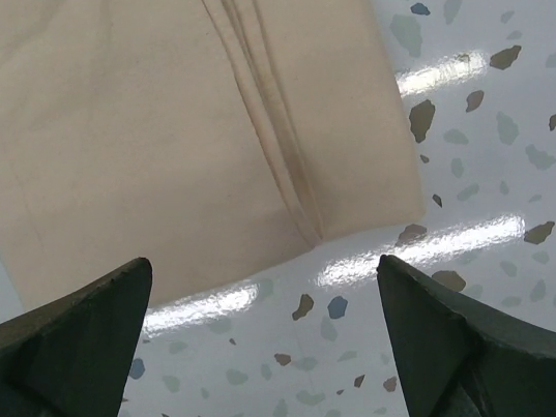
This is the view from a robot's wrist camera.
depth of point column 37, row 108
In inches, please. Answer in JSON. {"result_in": 8.7}
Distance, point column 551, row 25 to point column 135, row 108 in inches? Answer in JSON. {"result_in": 9.4}
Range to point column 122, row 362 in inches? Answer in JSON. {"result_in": 4.8}
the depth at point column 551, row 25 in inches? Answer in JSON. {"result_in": 8.7}
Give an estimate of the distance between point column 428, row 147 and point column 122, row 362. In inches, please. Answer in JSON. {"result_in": 7.8}
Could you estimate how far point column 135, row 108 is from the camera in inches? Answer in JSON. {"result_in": 8.5}
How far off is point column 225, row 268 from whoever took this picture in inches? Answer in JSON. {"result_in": 8.8}
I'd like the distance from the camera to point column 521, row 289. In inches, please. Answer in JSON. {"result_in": 9.7}
